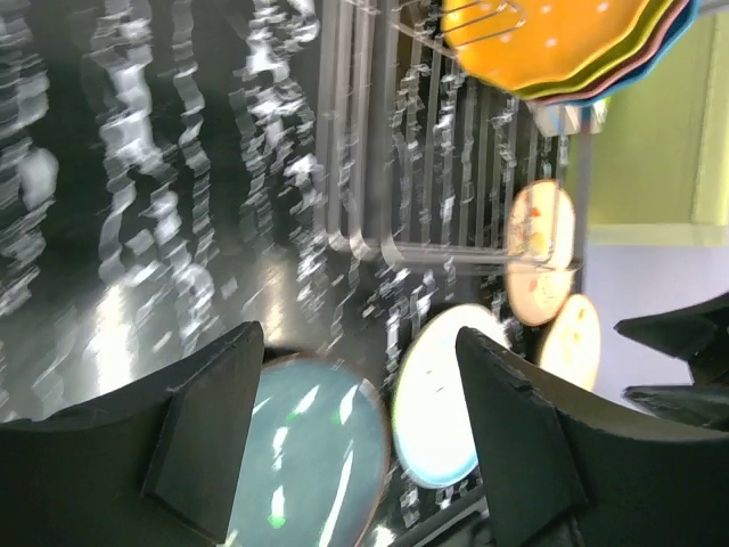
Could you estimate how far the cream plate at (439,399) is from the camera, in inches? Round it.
20 inches
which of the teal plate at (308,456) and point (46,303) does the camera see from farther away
The teal plate at (308,456)
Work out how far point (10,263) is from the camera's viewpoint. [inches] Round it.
9 inches
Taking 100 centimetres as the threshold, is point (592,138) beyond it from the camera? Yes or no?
No
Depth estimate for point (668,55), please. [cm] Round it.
59 centimetres
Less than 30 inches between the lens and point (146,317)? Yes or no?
Yes
